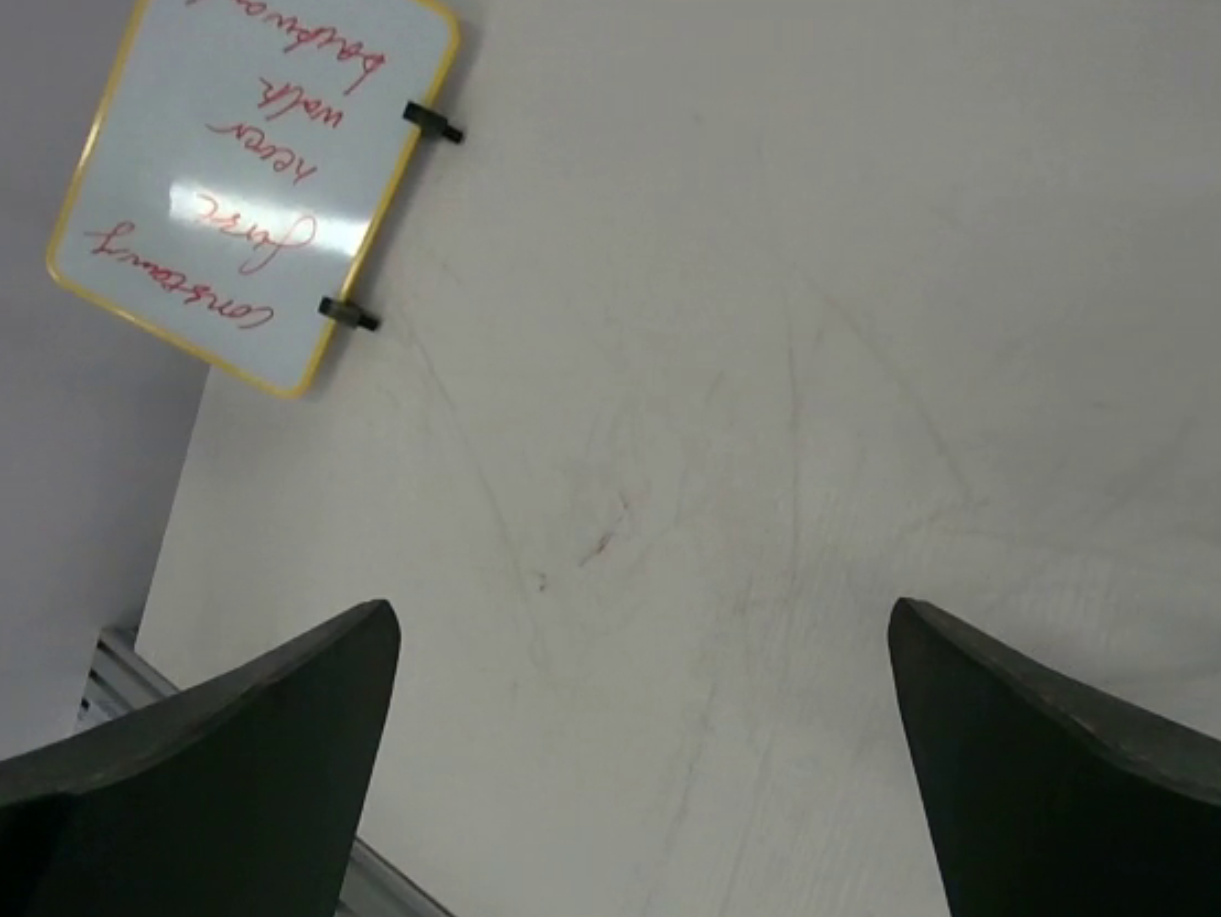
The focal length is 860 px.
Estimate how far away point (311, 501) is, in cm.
65.2
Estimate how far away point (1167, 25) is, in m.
0.35
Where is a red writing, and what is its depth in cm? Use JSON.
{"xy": [177, 283], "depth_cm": 62.6}
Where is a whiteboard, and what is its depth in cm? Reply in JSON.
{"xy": [252, 144], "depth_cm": 60.8}
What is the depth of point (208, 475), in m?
0.75
